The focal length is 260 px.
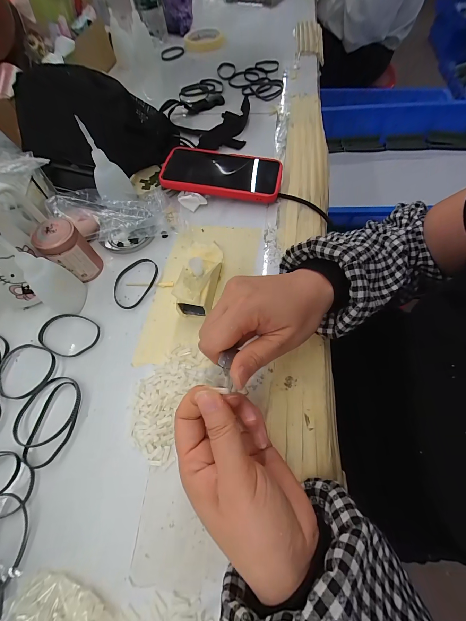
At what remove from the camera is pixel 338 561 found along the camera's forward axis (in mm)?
130

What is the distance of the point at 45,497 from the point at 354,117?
910 mm

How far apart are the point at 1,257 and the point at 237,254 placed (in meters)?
0.241

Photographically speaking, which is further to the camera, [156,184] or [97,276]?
[156,184]

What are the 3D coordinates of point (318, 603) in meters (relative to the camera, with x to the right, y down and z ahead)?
(0.039, 0.136, 0.118)

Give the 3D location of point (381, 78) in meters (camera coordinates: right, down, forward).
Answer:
(0.623, -0.970, 1.069)

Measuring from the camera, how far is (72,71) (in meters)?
0.333

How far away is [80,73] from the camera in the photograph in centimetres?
33.3

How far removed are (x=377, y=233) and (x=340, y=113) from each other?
55.4 centimetres

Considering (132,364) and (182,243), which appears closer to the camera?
(132,364)

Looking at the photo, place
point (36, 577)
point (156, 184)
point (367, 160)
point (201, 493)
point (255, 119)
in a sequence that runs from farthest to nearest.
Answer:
1. point (367, 160)
2. point (255, 119)
3. point (156, 184)
4. point (36, 577)
5. point (201, 493)

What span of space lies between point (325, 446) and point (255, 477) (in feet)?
0.328

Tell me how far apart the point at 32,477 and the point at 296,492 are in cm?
22.2

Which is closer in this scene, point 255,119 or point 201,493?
point 201,493

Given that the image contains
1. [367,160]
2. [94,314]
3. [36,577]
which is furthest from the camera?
[367,160]

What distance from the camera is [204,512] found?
152mm

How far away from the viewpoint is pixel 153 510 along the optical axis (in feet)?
0.678

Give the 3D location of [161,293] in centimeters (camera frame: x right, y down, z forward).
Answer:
(-8.5, -2.0, 30.2)

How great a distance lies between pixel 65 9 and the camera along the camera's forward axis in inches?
19.09

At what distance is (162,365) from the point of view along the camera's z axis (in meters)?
0.260

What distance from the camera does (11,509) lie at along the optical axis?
0.212 m

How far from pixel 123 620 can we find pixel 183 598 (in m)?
0.042

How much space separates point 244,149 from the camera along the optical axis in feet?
1.403
